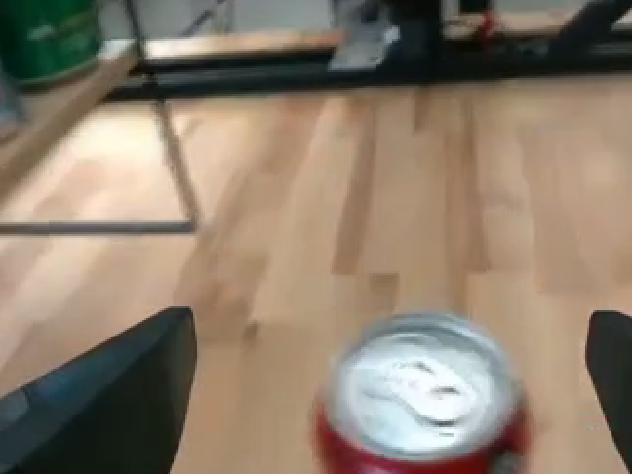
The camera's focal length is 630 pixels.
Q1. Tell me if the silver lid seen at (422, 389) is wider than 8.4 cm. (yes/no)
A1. No.

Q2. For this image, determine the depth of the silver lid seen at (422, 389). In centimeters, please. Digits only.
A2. 17.8

